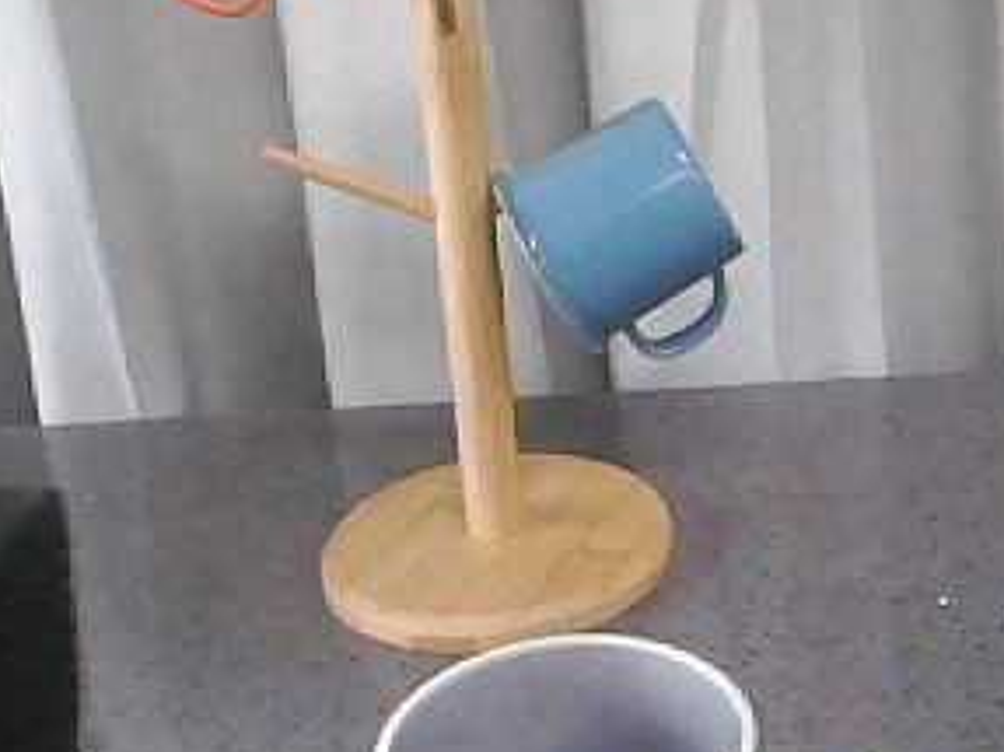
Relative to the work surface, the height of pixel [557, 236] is 132mm.
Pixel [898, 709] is 0mm above the work surface.
